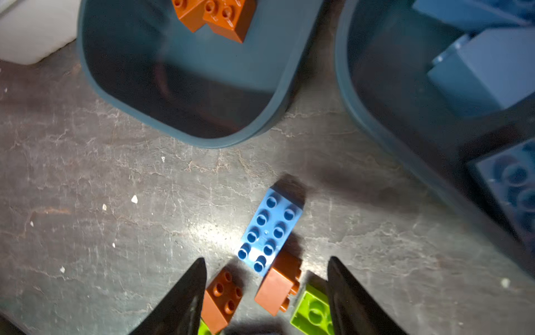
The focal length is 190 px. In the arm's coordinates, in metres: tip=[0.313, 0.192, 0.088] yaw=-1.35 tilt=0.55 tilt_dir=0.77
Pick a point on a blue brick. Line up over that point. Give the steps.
Blue brick: pixel (277, 214)
Going straight down, the gripper lands at: (283, 231)
Error right in the image: about -0.005 m
Error up in the image: about 0.011 m
Image right, in the arm's axes = (cos(yaw), sin(yaw)) = (cos(-1.35), sin(-1.35)) = (0.219, -0.976)
Image up, in the arm's axes = (-sin(yaw), cos(yaw)) = (0.976, 0.219)
Move = error right * image right + error up * image up = -0.005 * (0.219, -0.976) + 0.011 * (0.976, 0.219) = (0.010, 0.007) m
New position = tip + move = (0.313, 0.192) + (0.010, 0.007) = (0.323, 0.199) m
Length of the move = sqrt(0.010^2 + 0.007^2) = 0.012 m
Lined up already (within 0.02 m)? 0.012 < 0.02, so yes
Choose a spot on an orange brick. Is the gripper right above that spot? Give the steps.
Orange brick: pixel (279, 285)
Going straight down, the gripper lands at: (283, 231)
Error right in the image: about -0.001 m
Error up in the image: about -0.035 m
Image right, in the arm's axes = (cos(yaw), sin(yaw)) = (cos(-1.35), sin(-1.35)) = (0.219, -0.976)
Image up, in the arm's axes = (-sin(yaw), cos(yaw)) = (0.976, 0.219)
Move = error right * image right + error up * image up = -0.001 * (0.219, -0.976) + (-0.035) * (0.976, 0.219) = (-0.034, -0.007) m
New position = tip + move = (0.313, 0.192) + (-0.034, -0.007) = (0.279, 0.185) m
Length of the move = sqrt((-0.034)^2 + (-0.007)^2) = 0.035 m
Lined up (within 0.02 m)? 0.035 >= 0.02, so no
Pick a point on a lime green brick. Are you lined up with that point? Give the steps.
Lime green brick: pixel (311, 319)
Going straight down, the gripper lands at: (283, 231)
Error right in the image: about 0.020 m
Error up in the image: about -0.070 m
Image right, in the arm's axes = (cos(yaw), sin(yaw)) = (cos(-1.35), sin(-1.35)) = (0.219, -0.976)
Image up, in the arm's axes = (-sin(yaw), cos(yaw)) = (0.976, 0.219)
Move = error right * image right + error up * image up = 0.020 * (0.219, -0.976) + (-0.070) * (0.976, 0.219) = (-0.064, -0.035) m
New position = tip + move = (0.313, 0.192) + (-0.064, -0.035) = (0.249, 0.157) m
Length of the move = sqrt((-0.064)^2 + (-0.035)^2) = 0.073 m
Lined up (within 0.02 m)? 0.073 >= 0.02, so no
